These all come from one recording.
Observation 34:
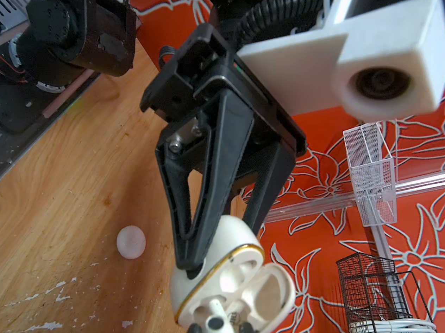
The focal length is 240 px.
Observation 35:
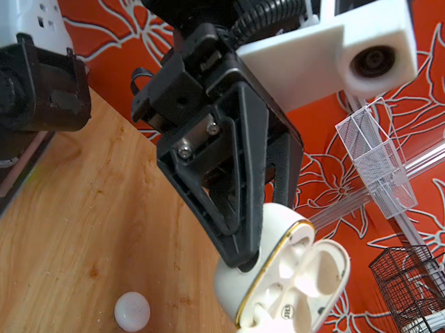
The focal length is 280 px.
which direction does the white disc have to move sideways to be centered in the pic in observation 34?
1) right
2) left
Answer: 1
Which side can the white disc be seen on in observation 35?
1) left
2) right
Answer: 1
